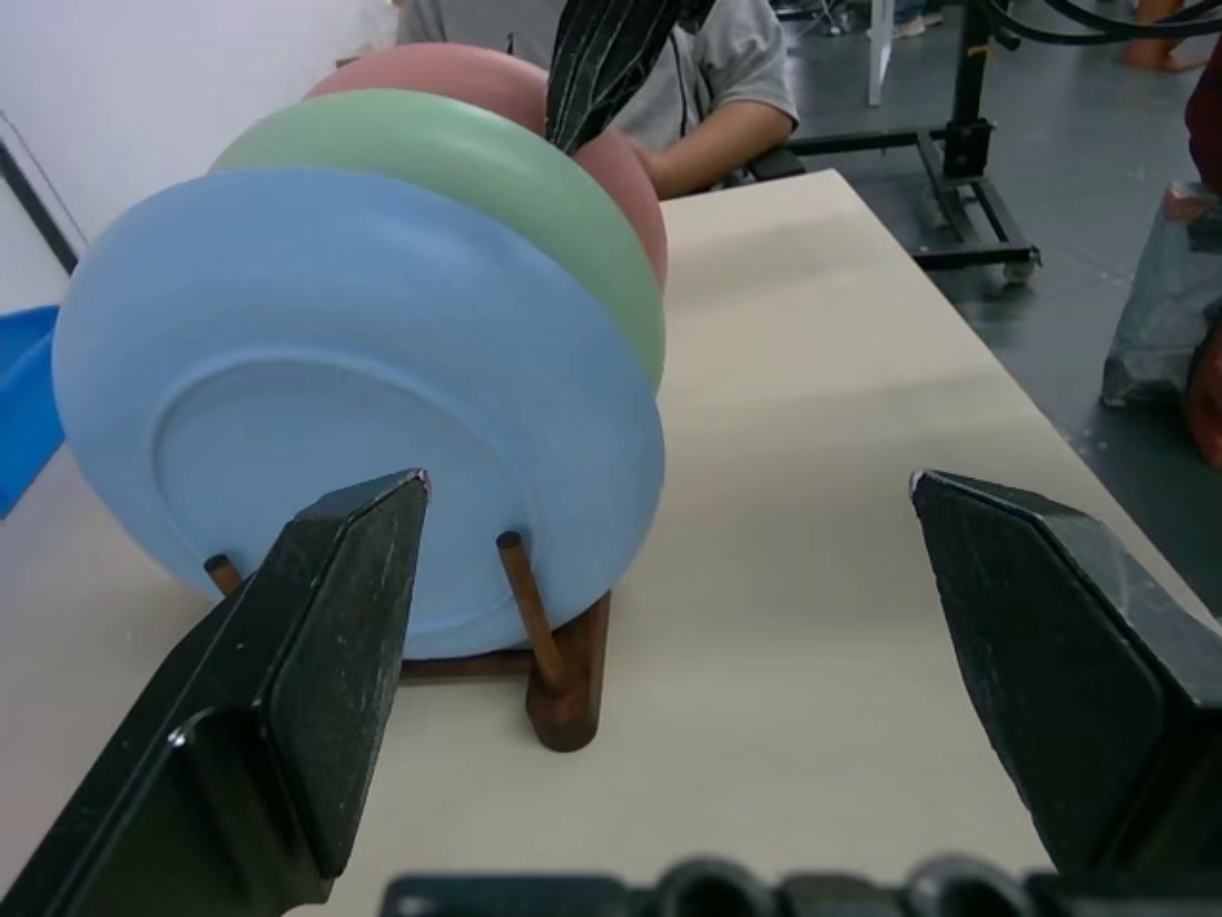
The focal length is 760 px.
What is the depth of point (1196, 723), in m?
0.06
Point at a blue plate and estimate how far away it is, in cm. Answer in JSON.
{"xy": [277, 339], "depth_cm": 19.0}
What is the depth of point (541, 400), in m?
0.20
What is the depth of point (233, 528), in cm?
23.7
